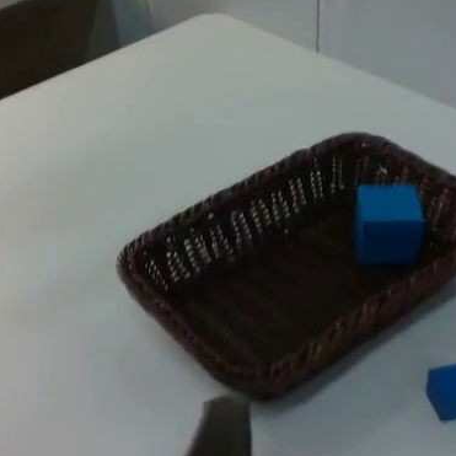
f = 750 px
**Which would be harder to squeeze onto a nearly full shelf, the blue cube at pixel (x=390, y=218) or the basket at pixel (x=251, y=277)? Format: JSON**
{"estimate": "the basket"}

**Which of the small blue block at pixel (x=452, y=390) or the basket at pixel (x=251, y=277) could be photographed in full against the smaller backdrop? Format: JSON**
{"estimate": "the small blue block"}

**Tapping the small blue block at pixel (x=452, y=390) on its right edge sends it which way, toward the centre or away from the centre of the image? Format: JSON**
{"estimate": "toward the centre"}

